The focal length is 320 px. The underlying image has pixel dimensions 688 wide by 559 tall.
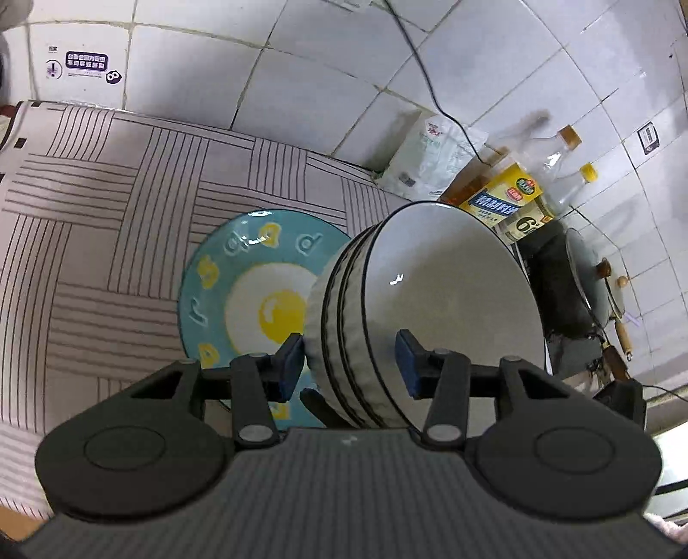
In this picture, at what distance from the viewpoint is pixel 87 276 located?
0.221 metres

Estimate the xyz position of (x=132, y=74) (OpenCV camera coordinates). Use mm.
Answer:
(-249, -224, 260)

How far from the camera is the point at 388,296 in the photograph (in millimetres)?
188

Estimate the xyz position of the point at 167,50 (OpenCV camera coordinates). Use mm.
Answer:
(-196, -236, 250)

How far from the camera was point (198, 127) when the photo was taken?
34.5cm

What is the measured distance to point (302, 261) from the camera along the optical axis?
0.321m

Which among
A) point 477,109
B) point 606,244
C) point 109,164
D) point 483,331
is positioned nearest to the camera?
point 483,331

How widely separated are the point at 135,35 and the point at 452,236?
371mm

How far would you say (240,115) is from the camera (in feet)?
1.186

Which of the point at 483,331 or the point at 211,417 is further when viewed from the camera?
the point at 211,417

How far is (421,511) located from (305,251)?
0.294m

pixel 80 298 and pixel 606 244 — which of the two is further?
pixel 606 244

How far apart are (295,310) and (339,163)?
24.6 cm

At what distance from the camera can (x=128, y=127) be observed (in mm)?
292

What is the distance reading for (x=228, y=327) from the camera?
257 mm

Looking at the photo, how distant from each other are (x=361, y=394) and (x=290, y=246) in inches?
8.57

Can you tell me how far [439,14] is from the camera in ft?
0.833

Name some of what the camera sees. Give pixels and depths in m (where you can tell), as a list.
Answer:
- clear bottle [555,189]
- dark pot [572,284]: 0.556 m
- white bag [426,155]: 0.402 m
- yellow-labelled bottle [503,198]: 0.458 m
- striped cloth [108,215]: 0.251 m
